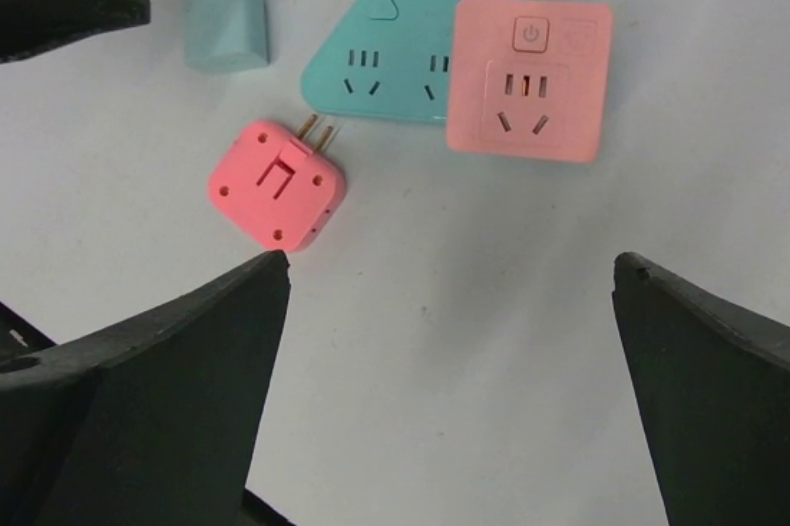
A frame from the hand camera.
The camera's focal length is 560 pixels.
| required jaw opening for the pink adapter at (531, 59) (m) | 0.057 |
| nearest to cam (the pink adapter at (531, 59)|the charger at (225, 39)) | pink adapter |
